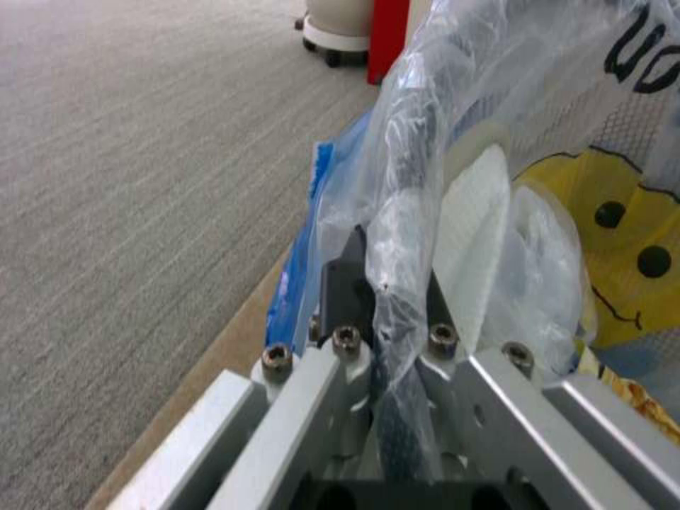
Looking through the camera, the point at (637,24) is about 5.3 inches away.
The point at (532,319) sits 6.7 inches from the camera.
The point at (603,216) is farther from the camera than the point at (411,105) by 2.9 inches.
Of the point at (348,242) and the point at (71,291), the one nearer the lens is the point at (348,242).
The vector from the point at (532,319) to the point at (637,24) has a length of 4.0 inches.
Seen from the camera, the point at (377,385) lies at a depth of 3.8 inches.
